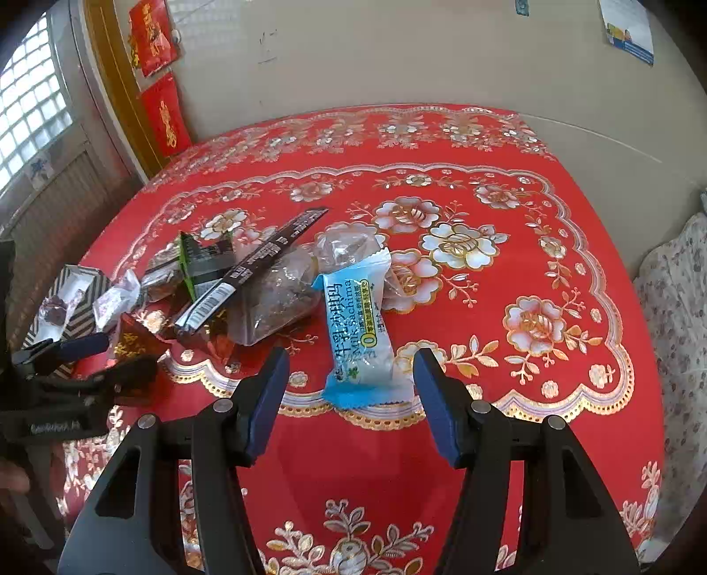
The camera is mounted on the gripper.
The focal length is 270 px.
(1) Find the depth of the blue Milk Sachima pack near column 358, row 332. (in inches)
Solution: 5.5 in
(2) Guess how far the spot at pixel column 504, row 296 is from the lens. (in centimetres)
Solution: 16.7 cm
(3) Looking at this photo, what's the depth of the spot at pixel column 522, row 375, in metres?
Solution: 0.132 m
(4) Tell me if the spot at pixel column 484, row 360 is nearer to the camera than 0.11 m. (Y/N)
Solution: N
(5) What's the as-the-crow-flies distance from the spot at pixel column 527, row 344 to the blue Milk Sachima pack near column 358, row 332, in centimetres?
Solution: 10.8 cm
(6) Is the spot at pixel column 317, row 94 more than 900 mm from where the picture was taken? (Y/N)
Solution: N
